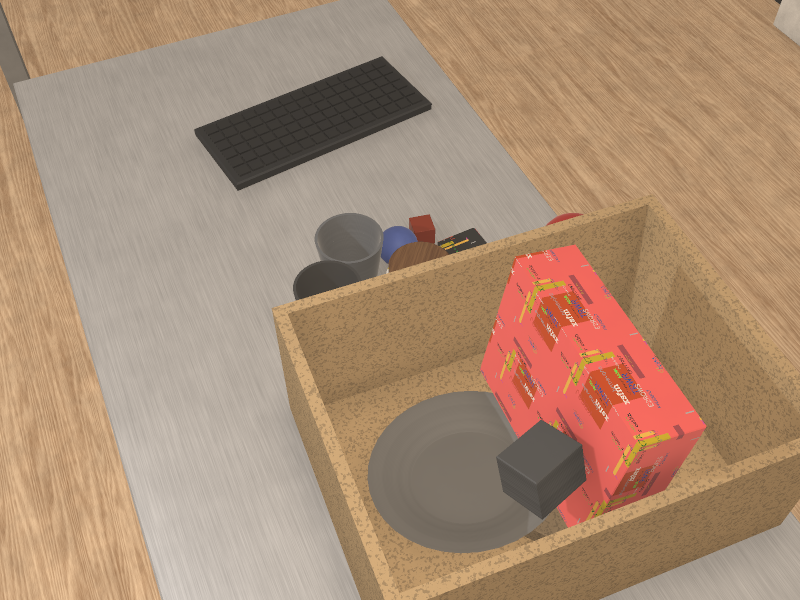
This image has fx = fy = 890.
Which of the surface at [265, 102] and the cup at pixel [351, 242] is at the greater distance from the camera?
surface at [265, 102]

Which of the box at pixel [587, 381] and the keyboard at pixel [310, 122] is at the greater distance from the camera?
keyboard

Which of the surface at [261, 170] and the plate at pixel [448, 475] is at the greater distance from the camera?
surface at [261, 170]

